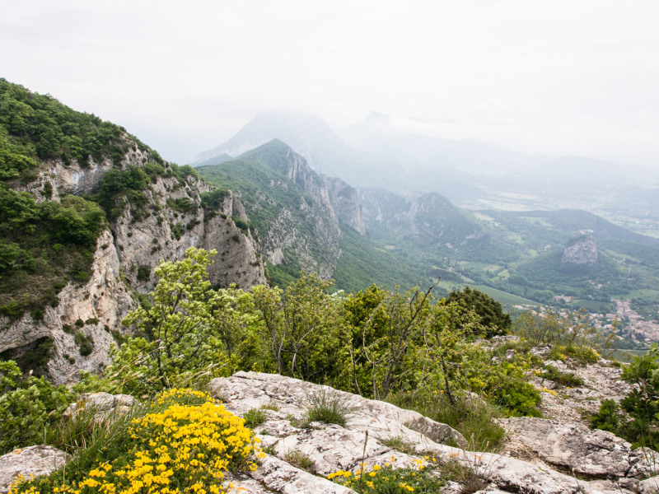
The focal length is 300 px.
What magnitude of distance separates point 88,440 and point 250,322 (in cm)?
940

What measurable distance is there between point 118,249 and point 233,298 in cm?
4846

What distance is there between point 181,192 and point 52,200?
27.7m

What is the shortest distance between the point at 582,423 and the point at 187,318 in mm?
12012

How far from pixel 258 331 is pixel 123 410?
840 centimetres

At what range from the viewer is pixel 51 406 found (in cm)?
496

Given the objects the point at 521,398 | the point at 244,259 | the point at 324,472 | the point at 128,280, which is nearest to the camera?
the point at 324,472

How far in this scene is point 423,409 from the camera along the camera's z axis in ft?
22.6

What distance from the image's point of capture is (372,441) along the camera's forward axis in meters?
4.96

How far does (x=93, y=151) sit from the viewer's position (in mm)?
52238

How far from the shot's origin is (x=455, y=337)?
1094 cm

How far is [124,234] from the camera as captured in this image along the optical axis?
49.9 metres

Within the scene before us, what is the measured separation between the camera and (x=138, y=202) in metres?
53.4

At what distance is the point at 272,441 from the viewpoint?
4809mm

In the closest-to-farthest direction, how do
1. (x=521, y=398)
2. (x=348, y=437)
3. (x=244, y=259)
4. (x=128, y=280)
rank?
(x=348, y=437) < (x=521, y=398) < (x=128, y=280) < (x=244, y=259)

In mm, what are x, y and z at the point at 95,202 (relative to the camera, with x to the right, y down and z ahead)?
(-38245, -7262, 48317)

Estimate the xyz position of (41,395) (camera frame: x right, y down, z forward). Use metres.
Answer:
(-4.98, 2.57, 5.10)

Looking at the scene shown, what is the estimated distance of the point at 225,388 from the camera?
6807 mm

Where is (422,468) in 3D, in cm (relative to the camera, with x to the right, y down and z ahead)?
(123, 294, 401)

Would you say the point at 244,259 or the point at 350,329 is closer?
the point at 350,329

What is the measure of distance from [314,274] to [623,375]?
9.57 metres

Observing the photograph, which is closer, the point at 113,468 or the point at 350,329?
the point at 113,468

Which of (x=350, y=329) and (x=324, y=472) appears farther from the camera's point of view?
(x=350, y=329)
